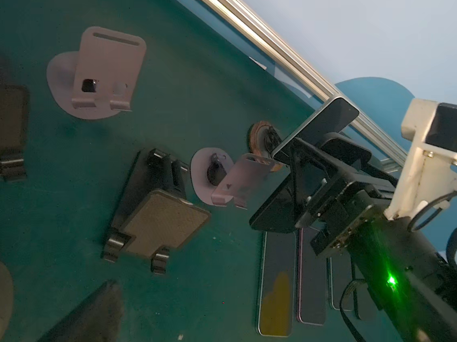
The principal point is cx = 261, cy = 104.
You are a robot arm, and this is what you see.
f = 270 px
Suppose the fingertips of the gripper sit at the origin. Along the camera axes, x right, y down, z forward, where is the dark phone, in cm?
(1.8, 2.2, 18.1)
